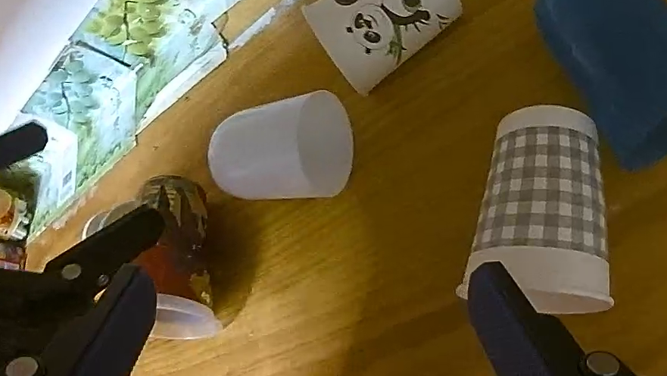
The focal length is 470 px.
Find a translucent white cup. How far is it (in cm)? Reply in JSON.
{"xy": [281, 143], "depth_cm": 28.2}
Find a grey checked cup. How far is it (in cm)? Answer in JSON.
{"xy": [542, 208], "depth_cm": 17.0}
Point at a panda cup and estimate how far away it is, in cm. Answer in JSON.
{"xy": [383, 18], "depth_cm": 26.6}
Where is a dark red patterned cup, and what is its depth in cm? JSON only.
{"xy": [179, 253], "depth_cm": 31.4}
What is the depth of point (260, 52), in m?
0.413
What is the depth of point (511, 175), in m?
0.187
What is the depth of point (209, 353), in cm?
33.3
